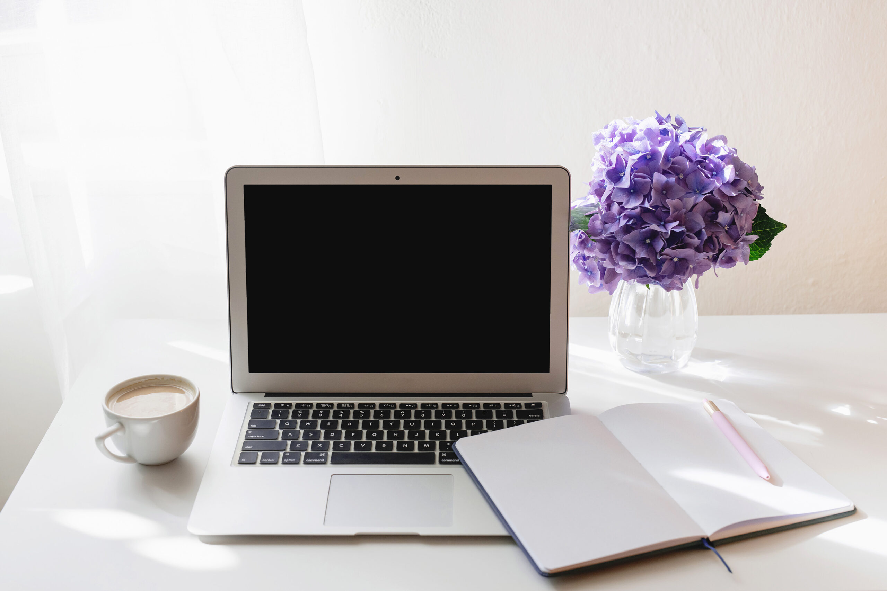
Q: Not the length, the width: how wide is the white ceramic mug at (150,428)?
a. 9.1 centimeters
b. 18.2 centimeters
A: a.
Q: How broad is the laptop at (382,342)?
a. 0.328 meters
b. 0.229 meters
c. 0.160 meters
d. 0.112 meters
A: a.
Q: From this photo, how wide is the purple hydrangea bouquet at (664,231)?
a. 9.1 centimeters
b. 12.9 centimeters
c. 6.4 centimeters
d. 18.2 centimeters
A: d.
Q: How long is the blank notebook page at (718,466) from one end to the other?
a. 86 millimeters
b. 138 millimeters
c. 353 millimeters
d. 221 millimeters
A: d.
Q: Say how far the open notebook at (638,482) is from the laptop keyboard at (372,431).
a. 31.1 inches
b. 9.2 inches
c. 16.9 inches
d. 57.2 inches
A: b.
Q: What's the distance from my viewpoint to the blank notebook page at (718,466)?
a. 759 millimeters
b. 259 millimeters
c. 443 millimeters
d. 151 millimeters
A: a.
